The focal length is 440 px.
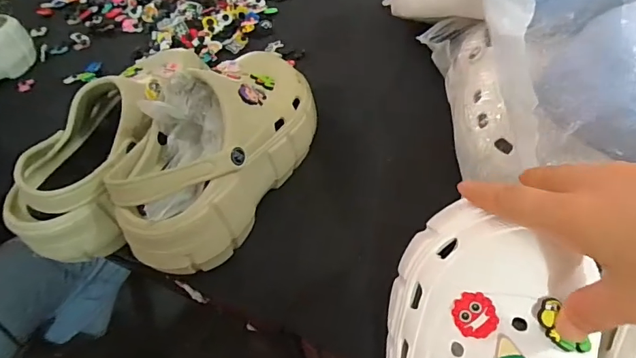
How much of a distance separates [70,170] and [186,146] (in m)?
0.150

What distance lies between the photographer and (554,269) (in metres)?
0.227

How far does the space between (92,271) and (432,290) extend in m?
0.656

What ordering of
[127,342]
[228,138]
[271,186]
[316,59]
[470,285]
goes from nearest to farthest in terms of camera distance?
[470,285] < [228,138] < [271,186] < [316,59] < [127,342]

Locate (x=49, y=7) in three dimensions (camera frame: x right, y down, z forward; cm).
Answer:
(-49.6, -31.8, 81.6)

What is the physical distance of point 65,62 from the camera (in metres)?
0.686

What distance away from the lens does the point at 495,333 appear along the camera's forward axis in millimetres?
231

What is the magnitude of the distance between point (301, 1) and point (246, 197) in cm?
48.0

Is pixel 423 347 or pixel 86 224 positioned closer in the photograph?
pixel 423 347

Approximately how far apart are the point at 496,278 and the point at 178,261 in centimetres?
24.8

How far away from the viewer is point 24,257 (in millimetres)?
580

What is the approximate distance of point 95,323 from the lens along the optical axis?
865mm

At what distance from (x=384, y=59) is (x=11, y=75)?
0.562 m

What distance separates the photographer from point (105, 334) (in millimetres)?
938

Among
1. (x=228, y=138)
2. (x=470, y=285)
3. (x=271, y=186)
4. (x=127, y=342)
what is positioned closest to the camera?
(x=470, y=285)

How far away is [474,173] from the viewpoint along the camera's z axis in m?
0.395

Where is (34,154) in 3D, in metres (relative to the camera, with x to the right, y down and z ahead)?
(-0.251, -0.022, 0.391)

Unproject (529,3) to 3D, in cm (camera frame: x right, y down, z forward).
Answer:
(16.7, -13.9, 34.1)

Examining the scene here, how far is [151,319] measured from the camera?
105.0 cm

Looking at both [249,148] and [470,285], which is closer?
[470,285]

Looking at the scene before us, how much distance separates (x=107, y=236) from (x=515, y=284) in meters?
0.341

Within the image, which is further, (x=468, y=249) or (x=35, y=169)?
(x=35, y=169)

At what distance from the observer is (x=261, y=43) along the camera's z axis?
0.667 metres
